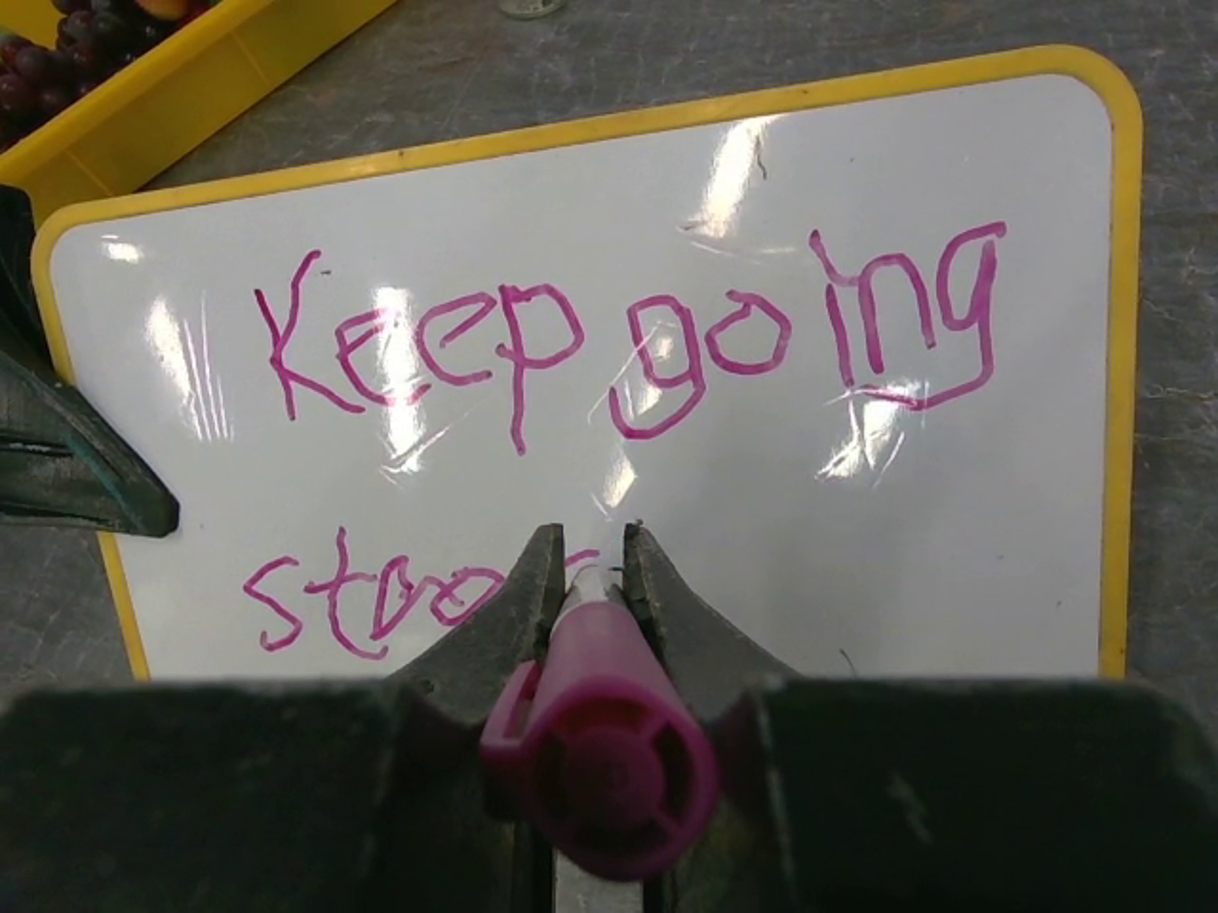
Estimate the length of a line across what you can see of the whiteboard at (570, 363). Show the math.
True size: about 30.1 cm
Opposite edges: (60, 365), (1131, 361)
Size in the image = sqrt((1131 - 60)^2 + (365 - 361)^2) = 1071 px
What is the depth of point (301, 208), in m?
0.22
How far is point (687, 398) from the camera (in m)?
0.20
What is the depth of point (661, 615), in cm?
9.9
